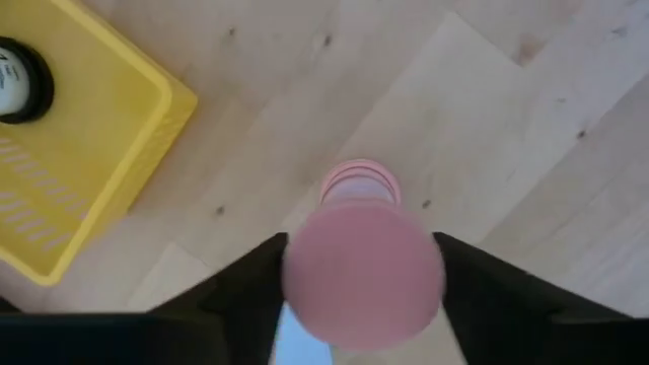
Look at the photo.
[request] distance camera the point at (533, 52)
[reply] 15 centimetres
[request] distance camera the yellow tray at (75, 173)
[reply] 19 centimetres
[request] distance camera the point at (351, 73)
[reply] 16 centimetres
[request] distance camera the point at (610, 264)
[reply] 17 centimetres
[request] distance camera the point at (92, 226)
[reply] 13 centimetres
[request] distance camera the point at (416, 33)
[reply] 16 centimetres
